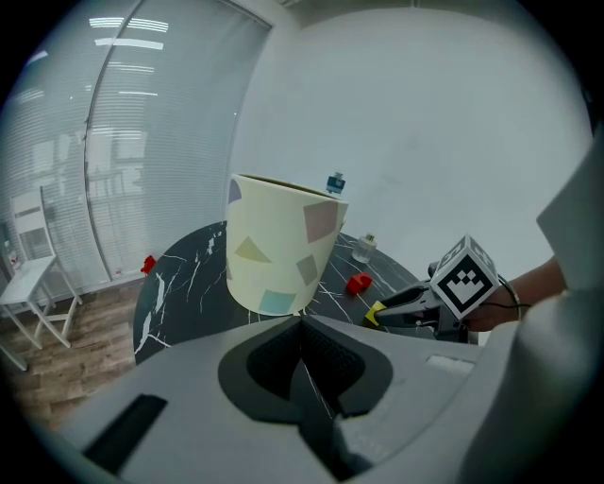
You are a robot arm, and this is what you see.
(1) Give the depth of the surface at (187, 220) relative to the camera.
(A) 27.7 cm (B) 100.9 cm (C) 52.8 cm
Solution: B
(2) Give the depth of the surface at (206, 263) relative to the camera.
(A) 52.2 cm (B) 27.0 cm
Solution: B
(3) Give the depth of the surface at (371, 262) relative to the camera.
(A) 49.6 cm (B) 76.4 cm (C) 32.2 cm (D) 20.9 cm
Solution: A
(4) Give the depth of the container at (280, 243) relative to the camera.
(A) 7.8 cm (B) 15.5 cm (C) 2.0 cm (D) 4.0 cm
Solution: B
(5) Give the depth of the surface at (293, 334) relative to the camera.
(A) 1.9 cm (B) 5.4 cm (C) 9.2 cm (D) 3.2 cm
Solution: C
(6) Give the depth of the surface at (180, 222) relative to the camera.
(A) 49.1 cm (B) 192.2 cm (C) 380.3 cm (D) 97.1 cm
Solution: D
